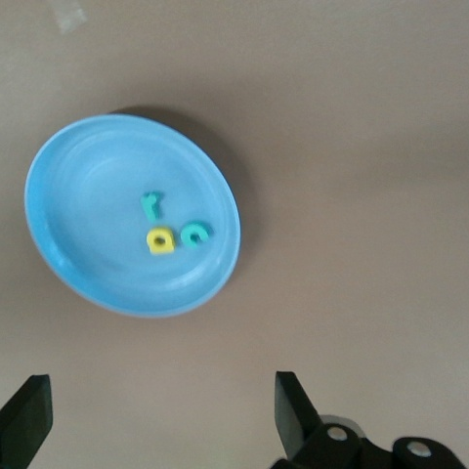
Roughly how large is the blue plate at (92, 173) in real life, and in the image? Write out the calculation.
True size ≈ 19.5 cm
Edge pixels: (31, 165), (233, 266)
Size in the image = sqrt((233 - 31)^2 + (266 - 165)^2) = 226 px
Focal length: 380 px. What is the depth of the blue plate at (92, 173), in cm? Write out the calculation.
Depth = focal length * true size / size in the image = 380 * 19.5 / 226 = 32.8 cm
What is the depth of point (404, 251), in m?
0.325
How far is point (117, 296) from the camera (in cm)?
39.0
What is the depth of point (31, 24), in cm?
28.9
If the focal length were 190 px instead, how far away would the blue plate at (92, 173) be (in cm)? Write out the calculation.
Depth = focal length * true size / size in the image = 190 * 19.5 / 226 = 16.4 cm
